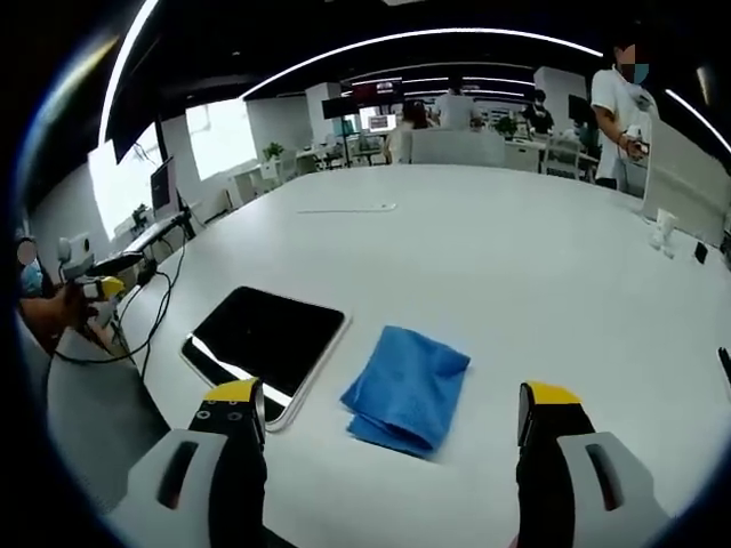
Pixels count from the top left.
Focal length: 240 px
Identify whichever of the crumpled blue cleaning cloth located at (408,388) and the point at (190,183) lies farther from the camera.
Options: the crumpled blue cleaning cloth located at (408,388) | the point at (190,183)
the point at (190,183)

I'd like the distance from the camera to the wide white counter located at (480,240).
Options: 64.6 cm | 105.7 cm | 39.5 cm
39.5 cm

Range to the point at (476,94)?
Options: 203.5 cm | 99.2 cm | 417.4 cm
417.4 cm

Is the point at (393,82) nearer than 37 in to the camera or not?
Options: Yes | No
No

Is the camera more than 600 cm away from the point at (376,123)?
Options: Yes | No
No

